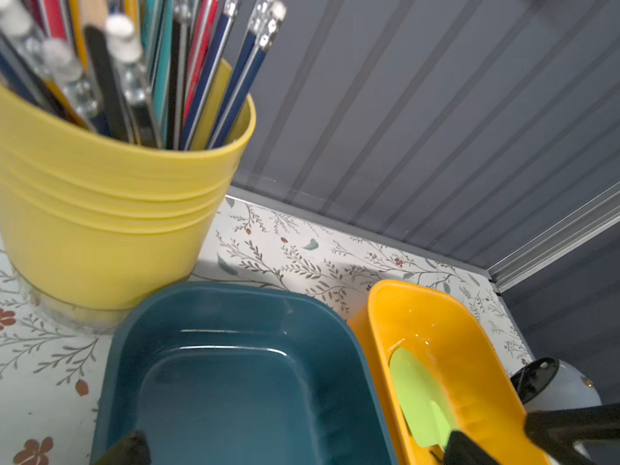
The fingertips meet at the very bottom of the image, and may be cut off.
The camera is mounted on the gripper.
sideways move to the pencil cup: Left 74 millimeters.
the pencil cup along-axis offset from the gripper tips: 55 millimeters.
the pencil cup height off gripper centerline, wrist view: Up 55 millimeters.
